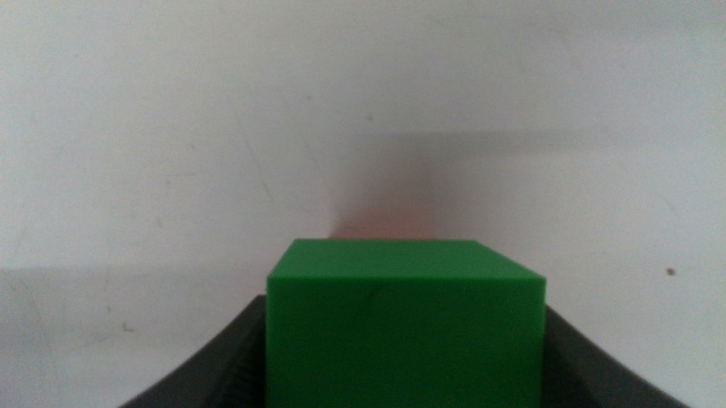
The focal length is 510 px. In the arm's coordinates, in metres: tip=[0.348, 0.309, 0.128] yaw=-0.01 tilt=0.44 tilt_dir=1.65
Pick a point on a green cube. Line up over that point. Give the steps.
Green cube: pixel (404, 329)
Going straight down, the gripper lands at: (391, 339)
Offset right in the picture ≈ 0.002 m
Offset up in the picture ≈ 0.005 m
Picture right, in the arm's axes = (cos(yaw), sin(yaw)) = (cos(-0.01), sin(-0.01)) = (1.000, -0.010)
Picture up, in the arm's axes = (-sin(yaw), cos(yaw)) = (0.010, 1.000)
Move = offset right × picture right + offset up × picture up = 0.002 × (1.000, -0.010) + 0.005 × (0.010, 1.000) = (0.002, 0.005) m
Goal = tip + move = (0.348, 0.309) + (0.002, 0.005) = (0.350, 0.314) m
Length of the move = √(0.002² + 0.005²) = 0.005 m
Lined up before moving (within 0.02 m)? 0.005 < 0.02, so yes
